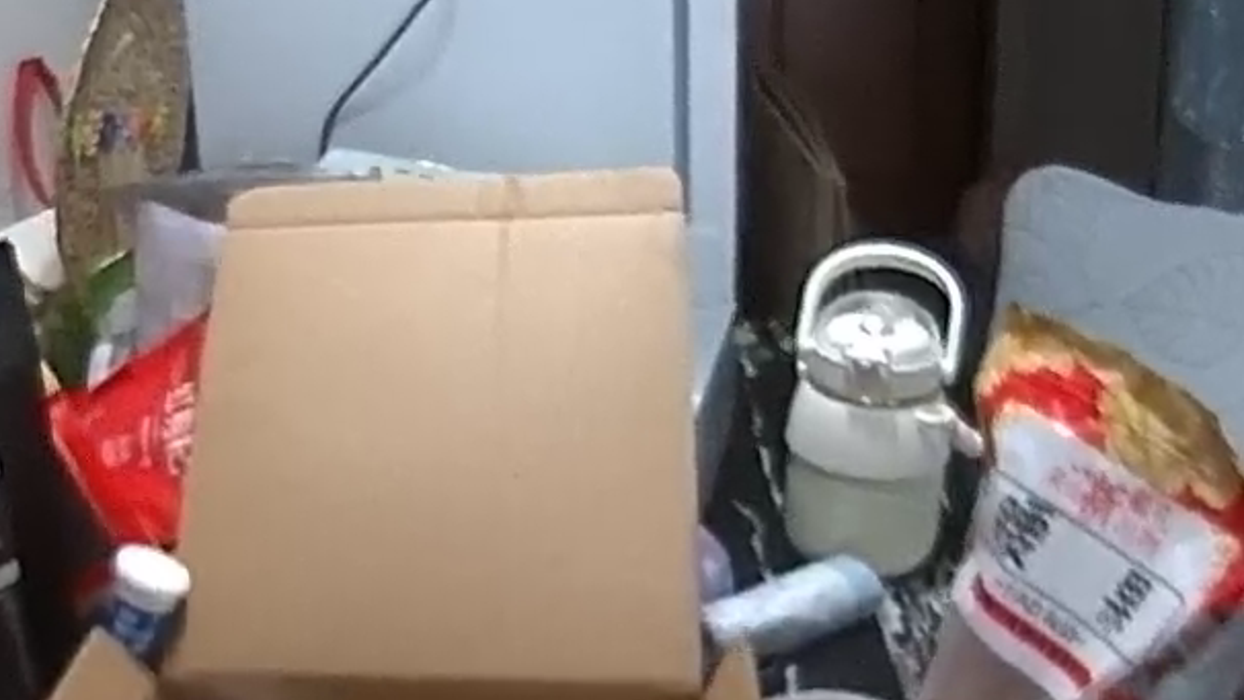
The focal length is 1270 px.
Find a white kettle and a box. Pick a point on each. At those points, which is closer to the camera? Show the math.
White kettle: at (867, 448), depth ≈ 69.0 cm
Box: at (444, 382), depth ≈ 57.2 cm
Compare the depths: 57.2 < 69.0
Answer: box
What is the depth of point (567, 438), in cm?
55.7
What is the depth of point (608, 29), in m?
1.070
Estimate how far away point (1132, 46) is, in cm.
280.2
